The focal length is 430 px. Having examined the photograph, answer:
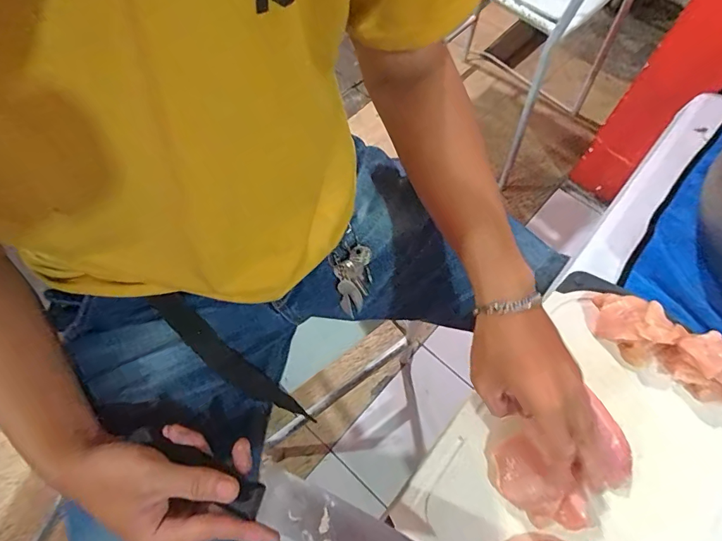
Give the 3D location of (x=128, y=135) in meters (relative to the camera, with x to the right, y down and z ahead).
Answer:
(-0.128, -0.074, 0.231)

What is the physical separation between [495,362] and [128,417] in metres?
0.324

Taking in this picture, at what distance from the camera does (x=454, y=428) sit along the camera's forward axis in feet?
1.338

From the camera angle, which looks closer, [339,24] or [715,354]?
[339,24]

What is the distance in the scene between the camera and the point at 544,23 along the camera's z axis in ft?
2.642

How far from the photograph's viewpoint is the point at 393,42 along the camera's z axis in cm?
30.1

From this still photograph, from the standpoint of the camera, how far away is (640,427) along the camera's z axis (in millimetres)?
400

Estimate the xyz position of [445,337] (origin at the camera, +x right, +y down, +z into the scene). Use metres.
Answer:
(0.193, 0.156, 0.985)

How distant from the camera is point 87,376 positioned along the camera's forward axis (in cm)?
37.4

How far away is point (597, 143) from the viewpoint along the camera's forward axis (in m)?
1.036

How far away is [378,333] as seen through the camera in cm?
98.4

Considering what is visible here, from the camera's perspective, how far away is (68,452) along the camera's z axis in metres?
0.307

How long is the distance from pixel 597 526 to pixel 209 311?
392mm

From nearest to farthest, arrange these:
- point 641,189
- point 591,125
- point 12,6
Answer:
point 12,6
point 641,189
point 591,125

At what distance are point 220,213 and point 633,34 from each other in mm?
2183

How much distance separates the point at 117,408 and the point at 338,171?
11.29 inches

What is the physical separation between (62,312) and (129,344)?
0.094 metres

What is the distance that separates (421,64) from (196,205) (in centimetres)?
21.7

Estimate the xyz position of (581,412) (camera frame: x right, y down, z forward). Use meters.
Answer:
(0.169, 0.109, 0.330)

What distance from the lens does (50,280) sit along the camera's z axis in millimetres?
379

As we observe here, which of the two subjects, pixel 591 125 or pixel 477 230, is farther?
pixel 591 125

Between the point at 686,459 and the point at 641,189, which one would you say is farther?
the point at 641,189

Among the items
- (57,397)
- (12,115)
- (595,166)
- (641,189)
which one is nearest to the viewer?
(12,115)
